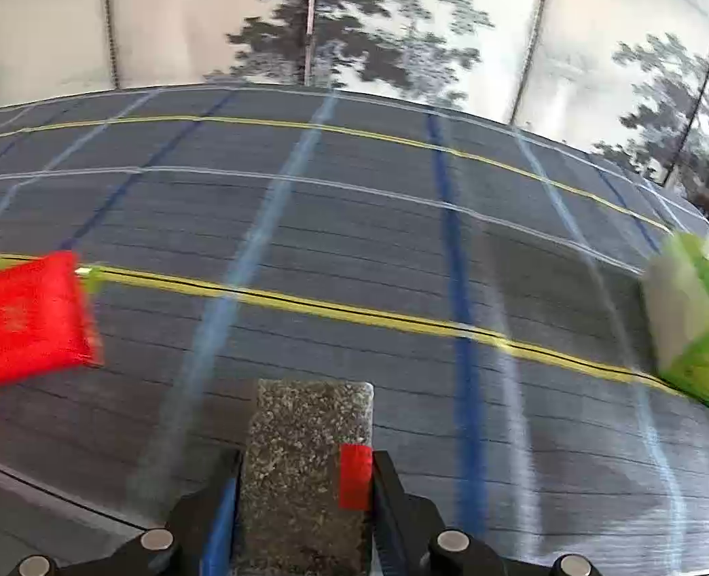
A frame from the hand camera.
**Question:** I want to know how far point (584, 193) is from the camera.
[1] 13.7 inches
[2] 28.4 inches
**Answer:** 1

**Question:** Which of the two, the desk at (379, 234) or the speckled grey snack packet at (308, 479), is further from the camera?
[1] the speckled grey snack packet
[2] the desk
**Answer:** 2

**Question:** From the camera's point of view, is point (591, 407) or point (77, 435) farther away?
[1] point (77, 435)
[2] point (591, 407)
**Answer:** 2

